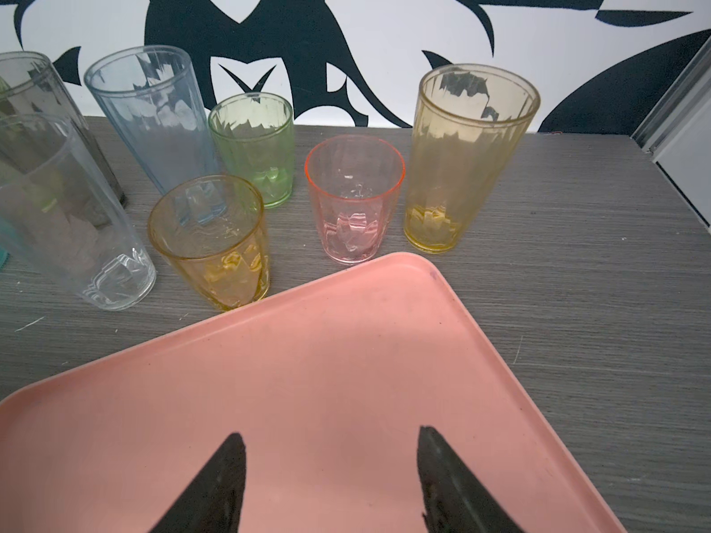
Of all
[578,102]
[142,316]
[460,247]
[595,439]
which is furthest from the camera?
[578,102]

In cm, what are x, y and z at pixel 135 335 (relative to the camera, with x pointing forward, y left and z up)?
(25.5, 19.9, -5.8)

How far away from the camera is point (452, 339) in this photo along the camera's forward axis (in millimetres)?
267

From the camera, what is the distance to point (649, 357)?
268 millimetres

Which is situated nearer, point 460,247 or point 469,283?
point 469,283

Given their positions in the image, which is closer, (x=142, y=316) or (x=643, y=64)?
(x=142, y=316)

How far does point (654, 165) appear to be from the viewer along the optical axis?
419mm

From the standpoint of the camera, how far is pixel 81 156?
18.9cm

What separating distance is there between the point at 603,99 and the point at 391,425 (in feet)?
1.718

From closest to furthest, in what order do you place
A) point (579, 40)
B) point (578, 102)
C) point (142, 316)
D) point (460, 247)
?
1. point (142, 316)
2. point (460, 247)
3. point (579, 40)
4. point (578, 102)

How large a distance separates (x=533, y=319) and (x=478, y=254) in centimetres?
7.6

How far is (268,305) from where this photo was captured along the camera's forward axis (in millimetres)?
270

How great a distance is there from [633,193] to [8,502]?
64.2 cm

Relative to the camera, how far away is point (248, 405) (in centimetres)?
22.4

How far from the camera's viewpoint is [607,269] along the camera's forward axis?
0.319 m

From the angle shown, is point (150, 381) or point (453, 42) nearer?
point (150, 381)

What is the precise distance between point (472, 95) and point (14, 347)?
450 millimetres

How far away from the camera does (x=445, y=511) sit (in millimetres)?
78

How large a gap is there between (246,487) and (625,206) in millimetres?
470

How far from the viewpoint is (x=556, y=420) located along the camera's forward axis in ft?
0.772

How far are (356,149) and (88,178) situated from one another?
0.212 metres

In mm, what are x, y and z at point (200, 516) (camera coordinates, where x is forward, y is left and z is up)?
(59, 32, -48)

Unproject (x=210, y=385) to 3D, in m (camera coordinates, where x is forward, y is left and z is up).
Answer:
(0.230, 0.117, -0.089)
